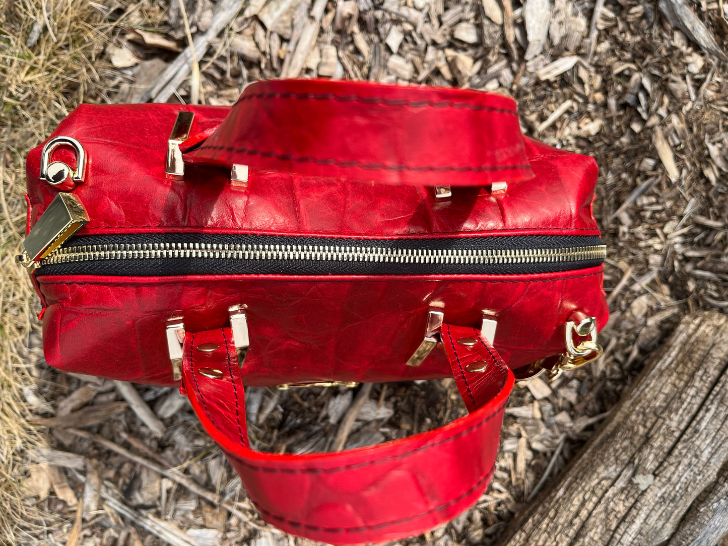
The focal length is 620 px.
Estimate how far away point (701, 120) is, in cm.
46.0
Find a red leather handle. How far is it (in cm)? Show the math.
Position in the image: (371, 132)
Edge pixels: (188, 153), (523, 141)
Size in pixels = √((523 − 188)² + (153 − 141)²) = 335 px
True size ≈ 13.0 cm
Distance from the camera = focal length × true size / size in pixels = 620 × 13.0 / 335 = 24.1 cm
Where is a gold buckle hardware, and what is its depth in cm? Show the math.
Position in the image: (52, 229)
Edge pixels: (21, 264), (78, 200)
Size in pixels = √((78 − 21)² + (264 − 200)²) = 86 px
True size ≈ 4.0 cm
Distance from the camera = focal length × true size / size in pixels = 620 × 4.0 / 86 = 28.8 cm
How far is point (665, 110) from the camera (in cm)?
45.8
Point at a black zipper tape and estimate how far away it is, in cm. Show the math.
Position in the image: (317, 264)
Edge pixels: (42, 269), (600, 260)
Size in pixels = √((600 − 42)² + (269 − 260)²) = 558 px
True size ≈ 27.7 cm
Distance from the camera = focal length × true size / size in pixels = 620 × 27.7 / 558 = 30.8 cm
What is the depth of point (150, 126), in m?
0.319
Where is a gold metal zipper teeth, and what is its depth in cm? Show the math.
Position in the image: (321, 251)
Edge pixels: (50, 256), (605, 256)
Size in pixels = 605 − 50 = 555 px
True size ≈ 27.5 cm
Distance from the camera = focal length × true size / size in pixels = 620 × 27.5 / 555 = 30.7 cm
